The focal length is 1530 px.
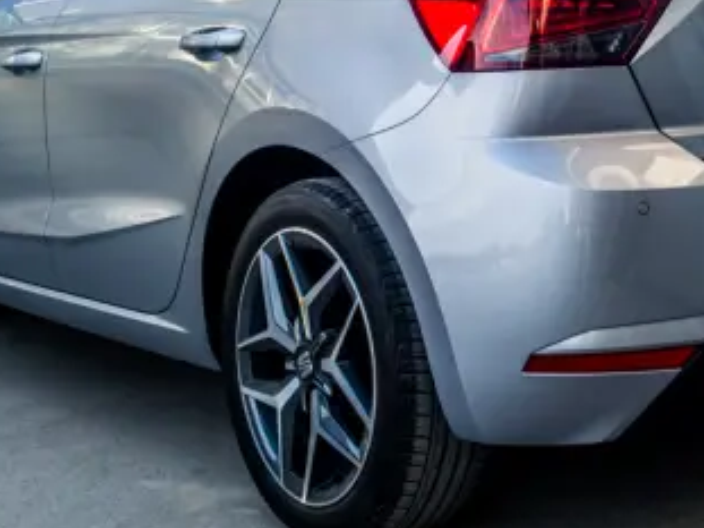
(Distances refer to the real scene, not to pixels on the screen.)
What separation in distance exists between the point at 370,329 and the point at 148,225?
0.88 meters

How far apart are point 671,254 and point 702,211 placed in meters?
0.09

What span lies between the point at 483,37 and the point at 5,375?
2.46 meters

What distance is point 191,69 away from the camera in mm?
3293

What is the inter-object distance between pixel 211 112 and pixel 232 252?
0.34 m

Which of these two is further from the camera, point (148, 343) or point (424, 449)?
point (148, 343)

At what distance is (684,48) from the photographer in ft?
8.40

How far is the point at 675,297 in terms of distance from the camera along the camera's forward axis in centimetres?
251

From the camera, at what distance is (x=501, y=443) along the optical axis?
2.65 meters

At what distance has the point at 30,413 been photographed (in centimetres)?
417

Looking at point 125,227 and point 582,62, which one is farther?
point 125,227

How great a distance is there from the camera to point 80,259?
3.83m

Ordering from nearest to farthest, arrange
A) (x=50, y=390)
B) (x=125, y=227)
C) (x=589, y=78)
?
(x=589, y=78), (x=125, y=227), (x=50, y=390)

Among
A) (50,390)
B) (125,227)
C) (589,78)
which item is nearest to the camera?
(589,78)

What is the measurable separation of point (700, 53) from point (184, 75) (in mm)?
1215

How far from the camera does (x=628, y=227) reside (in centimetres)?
248

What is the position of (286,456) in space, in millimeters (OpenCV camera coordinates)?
(-129, 385, 3139)

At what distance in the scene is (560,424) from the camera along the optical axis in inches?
102

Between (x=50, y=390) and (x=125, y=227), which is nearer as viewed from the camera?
(x=125, y=227)

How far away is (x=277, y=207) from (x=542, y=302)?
0.72 m

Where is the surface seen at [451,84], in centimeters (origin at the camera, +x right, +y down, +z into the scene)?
(17, -31, 261)

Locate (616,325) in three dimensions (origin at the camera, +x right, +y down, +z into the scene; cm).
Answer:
(44, 10, 250)

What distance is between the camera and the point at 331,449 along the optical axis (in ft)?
10.0
